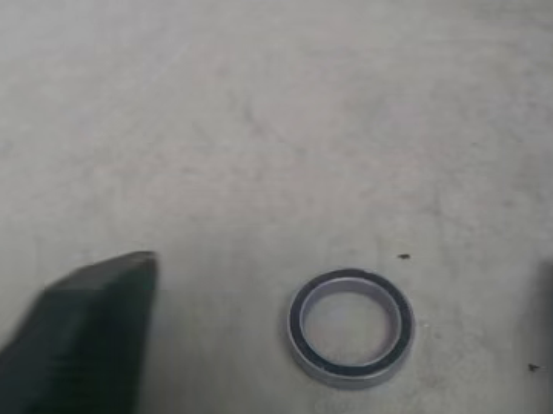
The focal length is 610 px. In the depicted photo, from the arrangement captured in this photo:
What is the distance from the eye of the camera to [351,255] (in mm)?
94

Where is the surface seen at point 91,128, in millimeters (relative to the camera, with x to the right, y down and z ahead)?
(-35, -15, 115)

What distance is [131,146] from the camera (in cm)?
11.2

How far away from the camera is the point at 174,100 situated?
11.9 cm

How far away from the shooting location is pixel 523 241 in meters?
0.093

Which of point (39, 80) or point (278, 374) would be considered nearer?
point (278, 374)

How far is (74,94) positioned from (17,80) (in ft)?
0.044

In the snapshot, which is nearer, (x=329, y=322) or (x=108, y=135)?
(x=329, y=322)

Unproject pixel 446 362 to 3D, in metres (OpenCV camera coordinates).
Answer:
(0.023, 0.021, 0.080)

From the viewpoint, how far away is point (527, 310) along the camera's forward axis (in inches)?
3.32

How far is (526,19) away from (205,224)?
83 mm

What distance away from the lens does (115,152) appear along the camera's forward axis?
0.111m

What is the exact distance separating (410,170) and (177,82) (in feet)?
0.163

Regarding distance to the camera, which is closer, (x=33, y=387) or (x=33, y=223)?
(x=33, y=387)

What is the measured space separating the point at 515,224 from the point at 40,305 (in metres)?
0.072

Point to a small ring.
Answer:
(352, 325)

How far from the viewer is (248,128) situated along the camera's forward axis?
0.113 metres

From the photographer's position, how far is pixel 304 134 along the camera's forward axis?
4.37 inches
